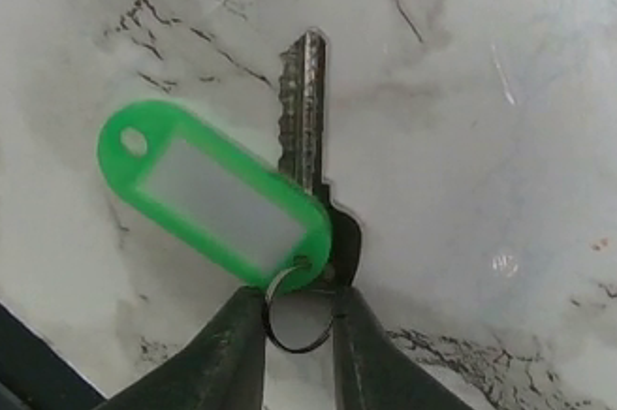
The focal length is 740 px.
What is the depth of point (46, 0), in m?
0.128
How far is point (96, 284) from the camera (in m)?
0.155
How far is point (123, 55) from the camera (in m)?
0.131
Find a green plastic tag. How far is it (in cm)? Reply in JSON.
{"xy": [168, 164], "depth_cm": 13.9}
